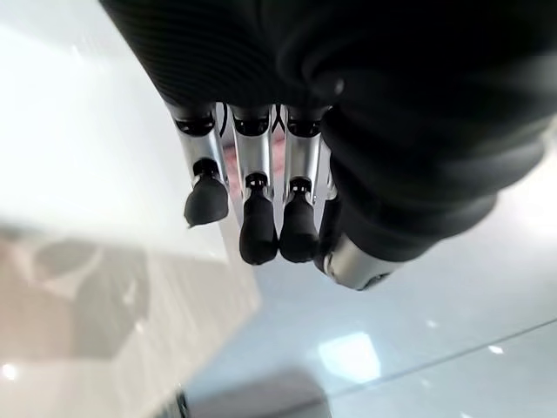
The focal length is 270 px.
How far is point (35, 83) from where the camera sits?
0.18 m

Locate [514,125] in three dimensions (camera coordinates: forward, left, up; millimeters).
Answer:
(46, -39, 17)

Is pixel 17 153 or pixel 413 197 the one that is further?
pixel 17 153

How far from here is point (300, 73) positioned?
5.9cm

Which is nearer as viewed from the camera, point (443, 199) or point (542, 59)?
point (542, 59)

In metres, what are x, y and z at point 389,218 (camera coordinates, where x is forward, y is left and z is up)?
(0.071, -0.027, 0.002)

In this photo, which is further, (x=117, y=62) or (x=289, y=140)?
(x=117, y=62)

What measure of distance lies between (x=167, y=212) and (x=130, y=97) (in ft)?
0.32

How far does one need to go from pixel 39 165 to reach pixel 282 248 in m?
0.18

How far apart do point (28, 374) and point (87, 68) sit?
0.21m

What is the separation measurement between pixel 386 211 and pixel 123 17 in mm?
78

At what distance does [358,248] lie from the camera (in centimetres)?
9.4

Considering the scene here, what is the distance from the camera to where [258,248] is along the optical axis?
0.426ft

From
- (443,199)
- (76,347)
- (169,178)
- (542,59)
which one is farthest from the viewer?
(169,178)

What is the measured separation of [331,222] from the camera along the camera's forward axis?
0.12 meters

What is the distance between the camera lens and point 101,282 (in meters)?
0.20

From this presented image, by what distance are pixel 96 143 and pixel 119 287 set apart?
0.359 ft

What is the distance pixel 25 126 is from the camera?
177 mm

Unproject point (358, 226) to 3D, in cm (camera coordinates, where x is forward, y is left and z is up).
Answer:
(8.2, -2.2, -0.1)

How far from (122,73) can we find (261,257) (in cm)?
20.6

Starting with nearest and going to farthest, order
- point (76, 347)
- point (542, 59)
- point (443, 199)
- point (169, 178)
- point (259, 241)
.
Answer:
1. point (542, 59)
2. point (443, 199)
3. point (259, 241)
4. point (76, 347)
5. point (169, 178)

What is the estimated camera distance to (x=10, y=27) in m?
0.17

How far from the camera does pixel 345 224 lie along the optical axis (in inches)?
3.56
